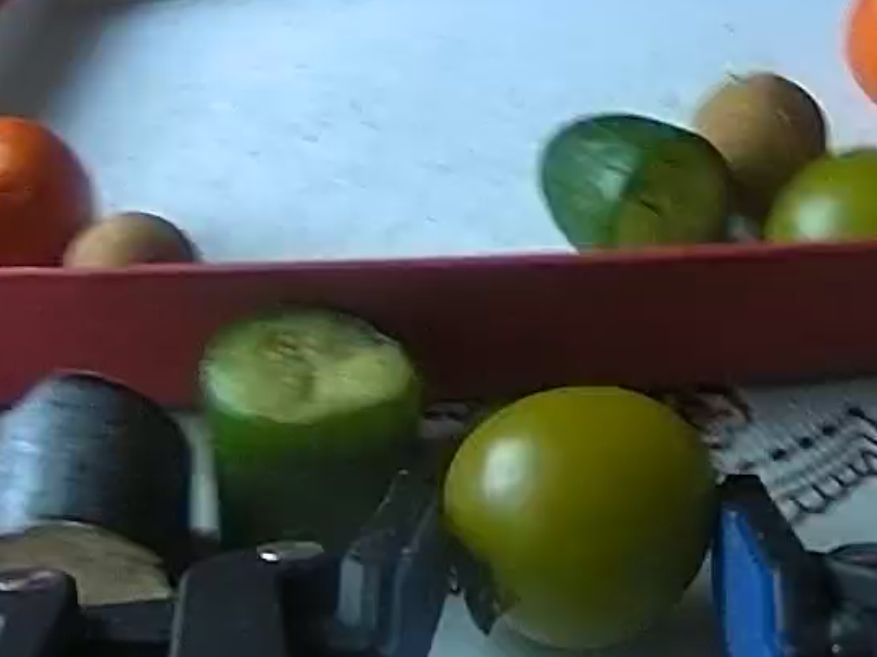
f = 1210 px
The physical width of the green tomato @ (587,491) comes out to 1.1 inches.
